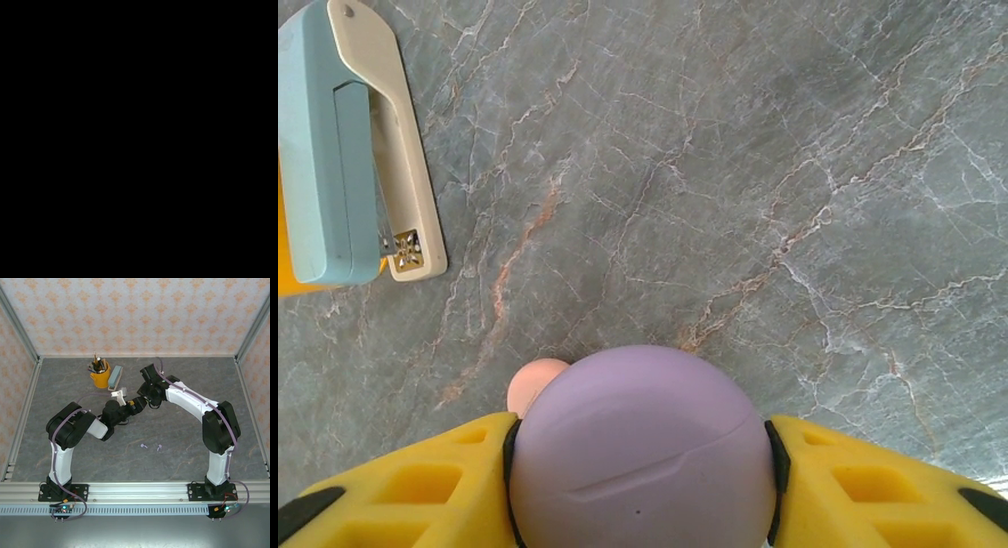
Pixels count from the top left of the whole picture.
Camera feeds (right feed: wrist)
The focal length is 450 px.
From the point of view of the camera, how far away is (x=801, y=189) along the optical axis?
0.171 metres

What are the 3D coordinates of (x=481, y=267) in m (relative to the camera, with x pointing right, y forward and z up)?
(-0.094, 0.253, 0.001)

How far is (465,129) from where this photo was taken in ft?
0.798

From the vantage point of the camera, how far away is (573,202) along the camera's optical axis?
0.717 ft

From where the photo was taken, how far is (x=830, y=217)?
0.550 ft

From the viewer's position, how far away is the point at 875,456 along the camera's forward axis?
2.83 inches

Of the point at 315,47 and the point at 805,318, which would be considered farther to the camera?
the point at 315,47

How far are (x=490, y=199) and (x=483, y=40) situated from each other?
8.2 cm

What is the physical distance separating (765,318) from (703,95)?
3.76 inches

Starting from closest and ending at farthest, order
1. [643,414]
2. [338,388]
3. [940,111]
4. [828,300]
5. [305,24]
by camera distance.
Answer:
[643,414]
[940,111]
[828,300]
[305,24]
[338,388]

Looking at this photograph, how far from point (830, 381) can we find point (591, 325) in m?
0.112

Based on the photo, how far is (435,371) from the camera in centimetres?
28.4

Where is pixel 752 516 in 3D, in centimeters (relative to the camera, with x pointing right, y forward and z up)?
(1.8, 7.5, -4.2)

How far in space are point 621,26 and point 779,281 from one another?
129 millimetres

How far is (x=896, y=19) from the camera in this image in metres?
0.150

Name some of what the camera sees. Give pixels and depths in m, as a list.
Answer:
- round lilac charging case (643,456): 0.073 m
- stapler (346,148): 0.223 m

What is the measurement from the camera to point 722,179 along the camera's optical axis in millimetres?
184
